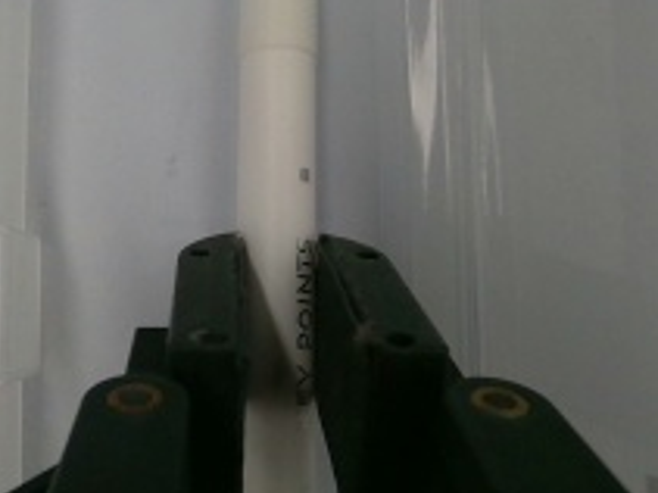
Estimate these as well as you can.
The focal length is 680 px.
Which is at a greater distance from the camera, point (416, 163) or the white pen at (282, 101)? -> point (416, 163)
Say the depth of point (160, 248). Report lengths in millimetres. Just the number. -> 113
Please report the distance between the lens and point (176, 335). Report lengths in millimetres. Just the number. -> 69
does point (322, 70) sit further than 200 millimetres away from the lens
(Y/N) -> N.
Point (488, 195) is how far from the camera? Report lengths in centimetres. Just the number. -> 12.6
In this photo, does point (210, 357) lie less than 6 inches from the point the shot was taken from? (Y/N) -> Y.
